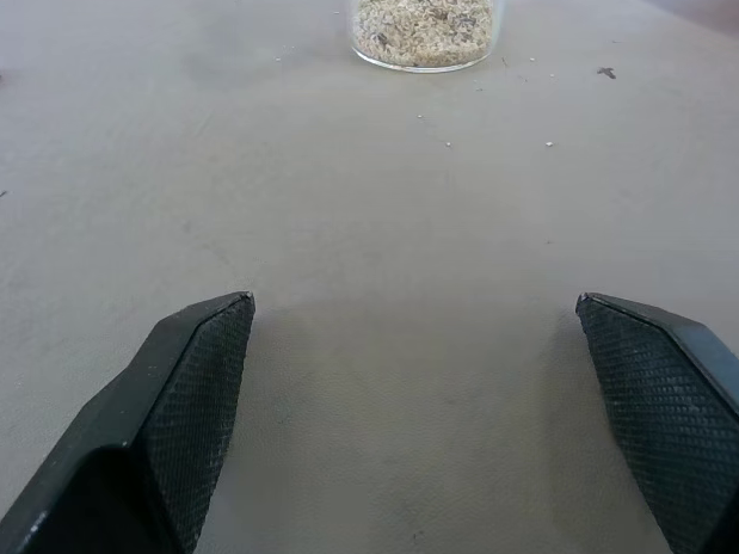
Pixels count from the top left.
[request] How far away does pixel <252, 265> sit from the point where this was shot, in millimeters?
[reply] 118mm or so.
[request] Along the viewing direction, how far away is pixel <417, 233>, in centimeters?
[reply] 12.4cm, roughly.
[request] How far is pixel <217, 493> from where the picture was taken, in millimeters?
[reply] The camera is 83mm from pixel <217, 493>.
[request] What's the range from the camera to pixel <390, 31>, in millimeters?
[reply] Its depth is about 179mm.
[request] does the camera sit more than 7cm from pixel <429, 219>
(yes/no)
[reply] Yes.
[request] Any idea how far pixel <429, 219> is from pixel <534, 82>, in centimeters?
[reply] approx 8.8cm
